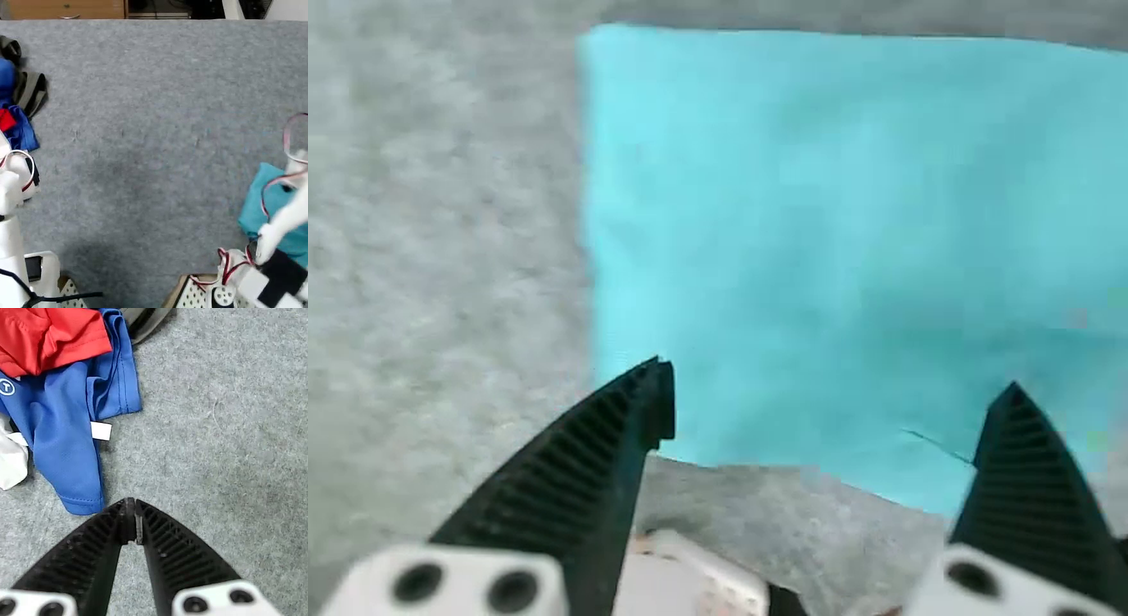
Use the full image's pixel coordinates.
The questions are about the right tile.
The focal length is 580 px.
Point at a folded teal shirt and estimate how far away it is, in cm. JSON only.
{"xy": [821, 191], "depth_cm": 19.3}
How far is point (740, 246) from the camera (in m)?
0.204
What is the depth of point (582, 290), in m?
0.213
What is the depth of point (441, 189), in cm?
20.0
